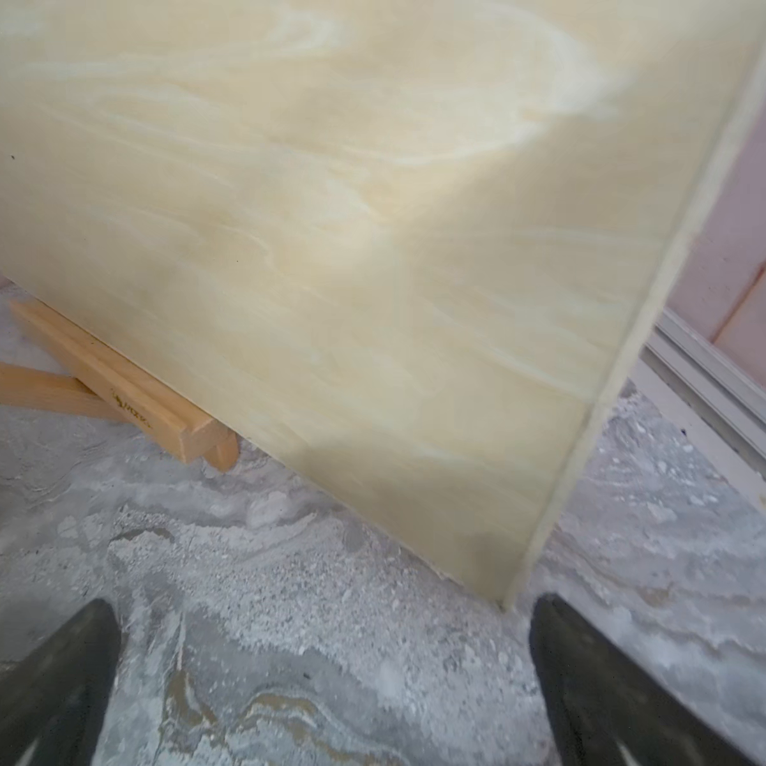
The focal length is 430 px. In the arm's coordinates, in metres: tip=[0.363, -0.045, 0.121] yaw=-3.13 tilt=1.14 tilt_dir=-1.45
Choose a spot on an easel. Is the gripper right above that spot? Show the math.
Easel: at (111, 389)
Where the gripper would land: (393, 678)
Gap right in the image ≈ -0.133 m
Gap up in the image ≈ 0.119 m
Image right, in the arm's axes = (cos(yaw), sin(yaw)) = (cos(-3.13), sin(-3.13)) = (-1.000, -0.012)
Image up, in the arm's axes = (-sin(yaw), cos(yaw)) = (0.012, -1.000)
Move = gap right × image right + gap up × image up = -0.133 × (-1.000, -0.012) + 0.119 × (0.012, -1.000) = (0.134, -0.117) m
Target = tip + move = (0.363, -0.045) + (0.134, -0.117) = (0.497, -0.162) m
Length of the move = √(0.134² + (-0.117)²) = 0.178 m
Lined up (within 0.02 m)? 0.178 ≥ 0.02, so no
